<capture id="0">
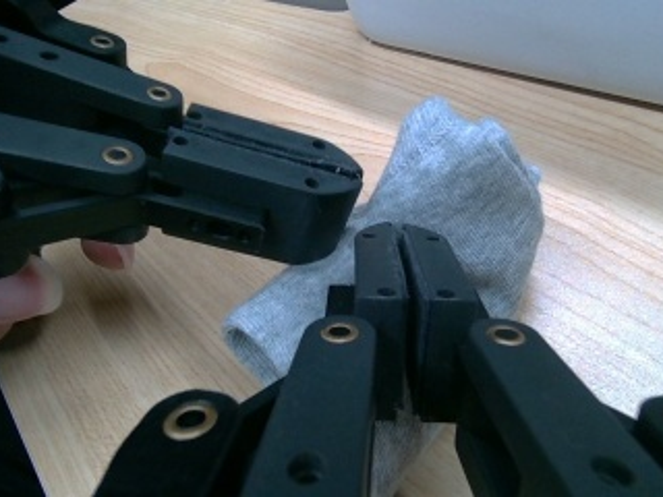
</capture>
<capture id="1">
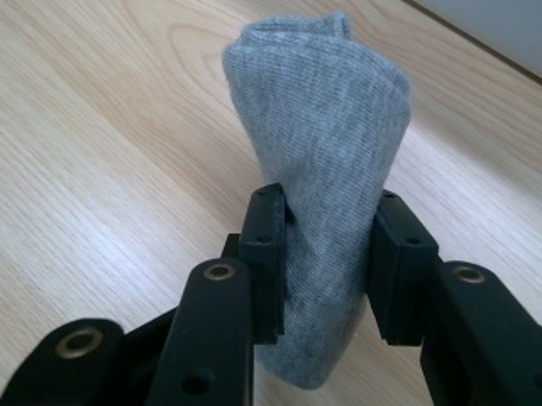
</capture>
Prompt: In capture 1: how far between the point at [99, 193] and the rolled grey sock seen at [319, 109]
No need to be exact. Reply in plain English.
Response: In the real scene, the point at [99, 193] and the rolled grey sock seen at [319, 109] are separated by 10cm, point to point.

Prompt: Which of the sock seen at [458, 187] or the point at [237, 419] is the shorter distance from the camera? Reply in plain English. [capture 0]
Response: Between the point at [237, 419] and the sock seen at [458, 187], the nearer to the camera turns out to be the point at [237, 419].

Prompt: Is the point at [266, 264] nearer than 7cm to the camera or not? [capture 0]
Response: nope

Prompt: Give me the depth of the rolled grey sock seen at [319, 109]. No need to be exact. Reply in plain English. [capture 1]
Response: The rolled grey sock seen at [319, 109] appears at a camera distance of 7cm.

